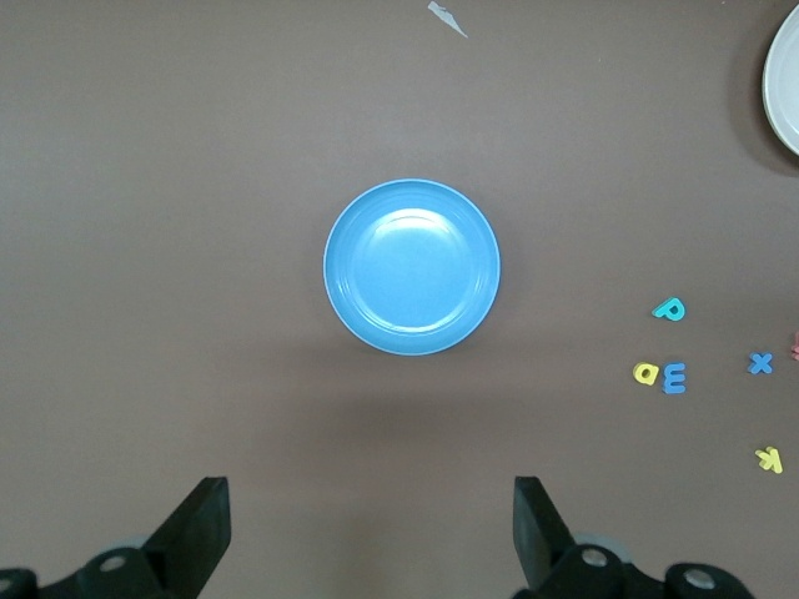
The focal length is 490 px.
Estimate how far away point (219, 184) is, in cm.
55.5
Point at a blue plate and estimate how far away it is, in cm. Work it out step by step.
Location: (412, 252)
Opposite edges: (323, 267), (499, 267)
Apparent size = 499 - 323 = 176 px
True size ≈ 19.7 cm
Distance = focal length * true size / apparent size = 490 * 19.7 / 176 = 54.8 cm
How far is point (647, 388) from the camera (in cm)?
57.7
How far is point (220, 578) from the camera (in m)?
0.629
